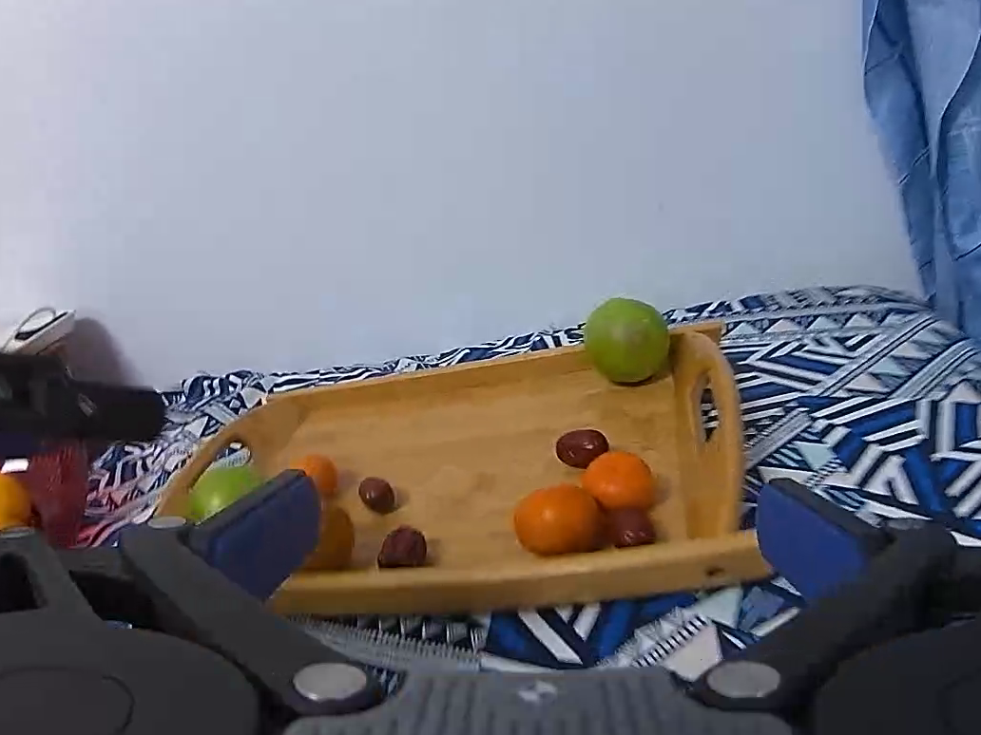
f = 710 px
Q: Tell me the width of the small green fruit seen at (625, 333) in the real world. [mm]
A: 56
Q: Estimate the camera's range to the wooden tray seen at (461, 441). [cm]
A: 46.3
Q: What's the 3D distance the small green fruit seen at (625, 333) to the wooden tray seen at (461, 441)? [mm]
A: 130
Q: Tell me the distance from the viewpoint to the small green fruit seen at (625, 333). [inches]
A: 18.4
